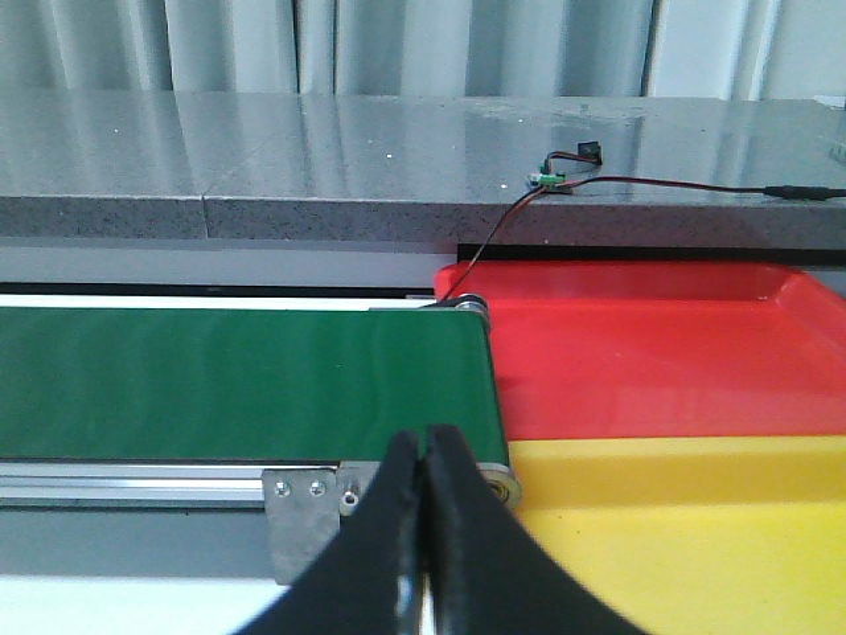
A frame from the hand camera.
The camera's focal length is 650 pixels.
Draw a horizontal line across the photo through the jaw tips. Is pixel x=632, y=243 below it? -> Nope.
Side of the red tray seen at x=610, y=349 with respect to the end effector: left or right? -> right
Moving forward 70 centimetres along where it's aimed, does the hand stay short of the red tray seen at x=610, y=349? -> nope
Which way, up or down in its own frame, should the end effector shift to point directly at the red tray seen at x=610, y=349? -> It's down.
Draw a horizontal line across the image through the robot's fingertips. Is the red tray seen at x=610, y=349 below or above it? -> In the image, the red tray seen at x=610, y=349 is above the robot's fingertips.
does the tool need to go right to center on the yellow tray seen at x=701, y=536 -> yep
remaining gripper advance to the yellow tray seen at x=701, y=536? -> The yellow tray seen at x=701, y=536 is 7.1 inches ahead.
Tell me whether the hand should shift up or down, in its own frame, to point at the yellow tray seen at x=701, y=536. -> Move the gripper down.
